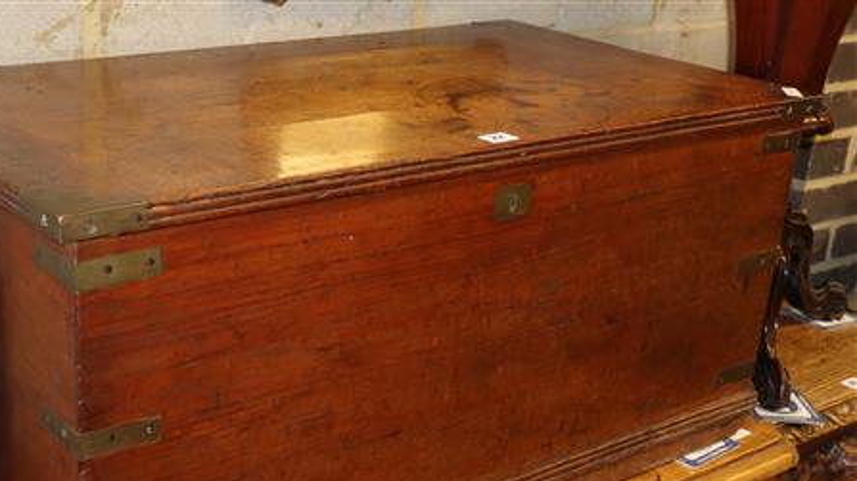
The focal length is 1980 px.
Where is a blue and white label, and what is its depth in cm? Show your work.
Location: (712, 451)
Opposite edges: (679, 464), (750, 432)
Size in the image = √((750 − 679)² + (464 − 432)²) = 78 px
Real size ≈ 9.2 cm
Depth = focal length × real size / size in the image = 1980 × 9.2 / 78 = 233.5 cm
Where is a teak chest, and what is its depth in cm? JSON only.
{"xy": [309, 299], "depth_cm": 186.6}
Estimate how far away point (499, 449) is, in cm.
211.1
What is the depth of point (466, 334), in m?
2.010
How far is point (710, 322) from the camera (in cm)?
227.0
